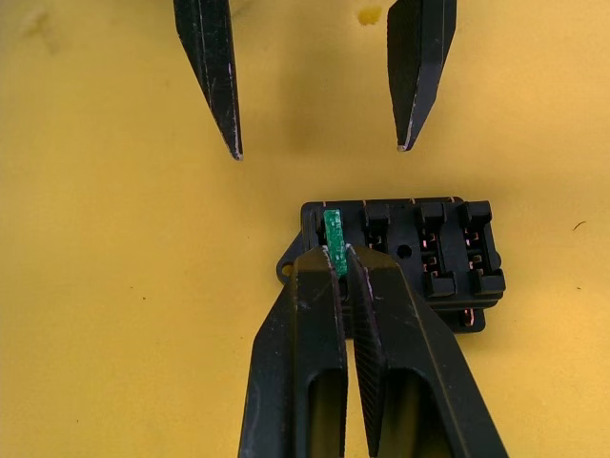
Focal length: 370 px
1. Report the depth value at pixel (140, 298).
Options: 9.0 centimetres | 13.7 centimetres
13.7 centimetres
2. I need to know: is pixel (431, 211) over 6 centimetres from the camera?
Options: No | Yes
Yes
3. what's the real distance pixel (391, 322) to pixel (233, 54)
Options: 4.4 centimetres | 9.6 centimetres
9.6 centimetres
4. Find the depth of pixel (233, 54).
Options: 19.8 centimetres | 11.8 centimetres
11.8 centimetres
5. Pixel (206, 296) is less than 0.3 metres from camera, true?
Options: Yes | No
Yes
